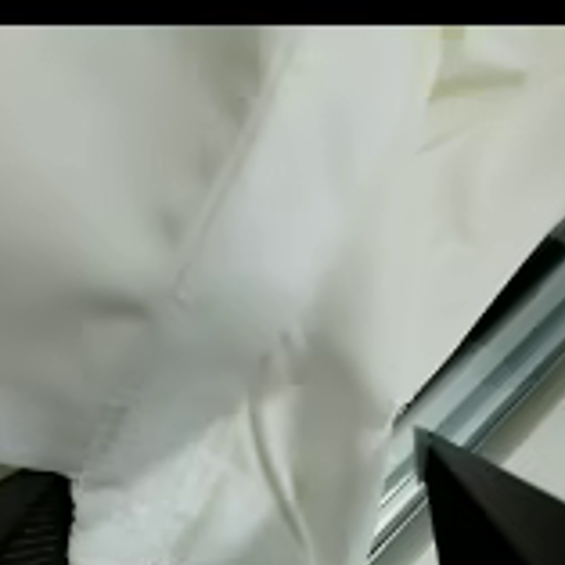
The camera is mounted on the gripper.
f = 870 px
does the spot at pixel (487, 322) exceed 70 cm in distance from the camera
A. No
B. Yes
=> A
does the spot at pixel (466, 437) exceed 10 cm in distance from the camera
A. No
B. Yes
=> B
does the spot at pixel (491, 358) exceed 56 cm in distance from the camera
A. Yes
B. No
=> B
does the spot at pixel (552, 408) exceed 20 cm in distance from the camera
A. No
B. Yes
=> B
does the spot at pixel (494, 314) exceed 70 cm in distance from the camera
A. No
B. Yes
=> A
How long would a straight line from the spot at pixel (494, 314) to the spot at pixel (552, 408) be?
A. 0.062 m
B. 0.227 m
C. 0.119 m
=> A
